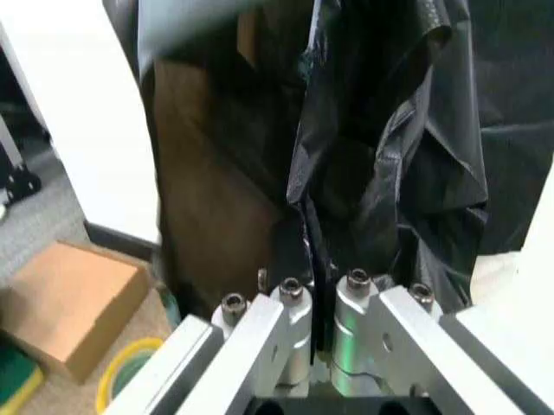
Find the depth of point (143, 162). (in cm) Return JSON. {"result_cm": 55.9}
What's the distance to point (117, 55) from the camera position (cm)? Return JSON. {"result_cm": 47.4}
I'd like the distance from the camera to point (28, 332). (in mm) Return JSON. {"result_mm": 529}
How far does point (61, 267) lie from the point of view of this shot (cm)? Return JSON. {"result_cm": 63.5}
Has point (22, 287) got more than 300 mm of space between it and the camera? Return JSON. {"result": true}
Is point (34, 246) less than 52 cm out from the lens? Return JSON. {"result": false}
